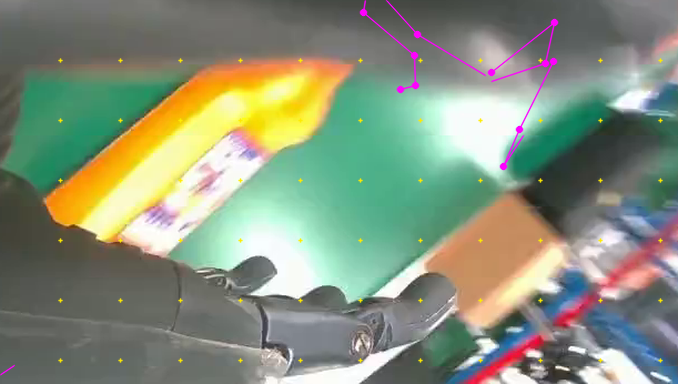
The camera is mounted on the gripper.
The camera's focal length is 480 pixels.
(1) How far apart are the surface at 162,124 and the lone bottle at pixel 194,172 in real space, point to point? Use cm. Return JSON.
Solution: {"value_cm": 3.6}
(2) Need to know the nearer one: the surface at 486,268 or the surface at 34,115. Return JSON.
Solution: {"value": "surface at 34,115"}
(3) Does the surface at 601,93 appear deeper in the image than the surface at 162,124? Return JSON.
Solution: {"value": true}
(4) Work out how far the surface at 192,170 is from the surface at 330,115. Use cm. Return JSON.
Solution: {"value_cm": 16.0}
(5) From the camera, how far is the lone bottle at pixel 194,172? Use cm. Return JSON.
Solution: {"value_cm": 29.3}
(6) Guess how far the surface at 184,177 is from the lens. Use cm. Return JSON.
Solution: {"value_cm": 29.1}
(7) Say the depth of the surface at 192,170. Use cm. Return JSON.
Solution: {"value_cm": 29.1}
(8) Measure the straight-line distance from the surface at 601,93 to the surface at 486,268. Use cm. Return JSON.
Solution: {"value_cm": 33.9}
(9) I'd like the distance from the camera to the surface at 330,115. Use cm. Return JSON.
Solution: {"value_cm": 41.7}
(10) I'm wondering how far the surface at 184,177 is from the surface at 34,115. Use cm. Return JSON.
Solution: {"value_cm": 8.6}
